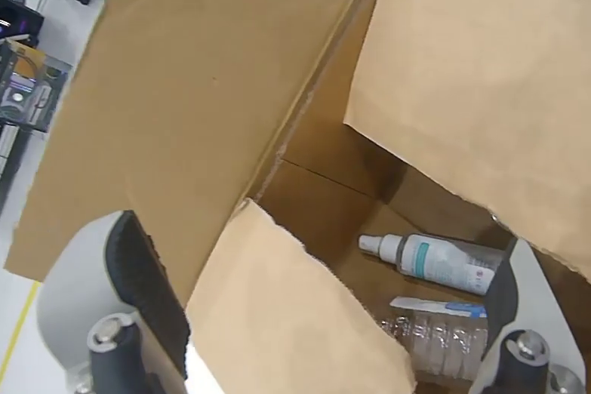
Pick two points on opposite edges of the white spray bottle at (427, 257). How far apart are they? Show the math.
True size ≈ 3.7 cm
Endpoints: (421, 278), (434, 236)
Apparent size = √((434 − 421)² + (278 − 236)²) = 44 px
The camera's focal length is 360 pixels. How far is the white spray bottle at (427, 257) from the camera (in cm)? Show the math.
Distance = focal length × true size / apparent size = 360 × 3.7 / 44 = 30.3 cm
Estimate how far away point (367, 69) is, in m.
0.25
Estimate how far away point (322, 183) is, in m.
0.30
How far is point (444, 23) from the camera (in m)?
0.20
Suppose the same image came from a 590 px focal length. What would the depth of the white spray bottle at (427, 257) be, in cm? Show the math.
Distance = focal length × true size / apparent size = 590 × 3.7 / 44 = 49.6 cm
